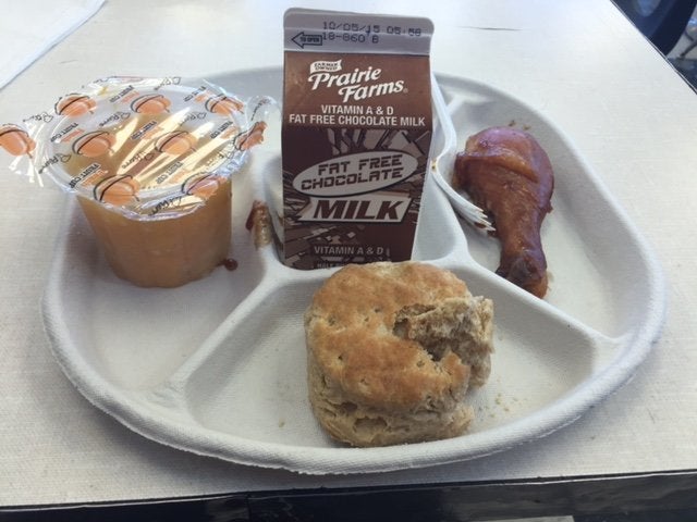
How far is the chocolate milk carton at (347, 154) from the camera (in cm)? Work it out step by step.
Edges: (357, 13), (357, 262)
Real span: about 9.7 cm
Apparent span = 262 - 13 = 249 px
Focal length: about 620 px
Distance from the camera = focal length * real span / apparent span = 620 * 9.7 / 249 = 24.2 cm
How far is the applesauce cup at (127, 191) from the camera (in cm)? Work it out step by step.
Edges: (0, 140), (263, 140)
Real span: about 11.1 cm
Apparent span = 263 - 0 = 263 px
Distance from the camera = focal length * real span / apparent span = 620 * 11.1 / 263 = 26.2 cm
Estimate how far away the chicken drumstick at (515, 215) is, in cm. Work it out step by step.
Edges: (511, 127), (502, 277)
Real span: about 7.9 cm
Apparent span = sqrt((511 - 502)^2 + (277 - 127)^2) = 150 px
Distance from the camera = focal length * real span / apparent span = 620 * 7.9 / 150 = 32.7 cm
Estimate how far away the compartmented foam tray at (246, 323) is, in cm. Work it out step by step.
Edges: (89, 397), (620, 210)
Real span: about 23.9 cm
Apparent span = sqrt((620 - 89)^2 + (397 - 210)^2) = 563 px
Distance from the camera = focal length * real span / apparent span = 620 * 23.9 / 563 = 26.3 cm
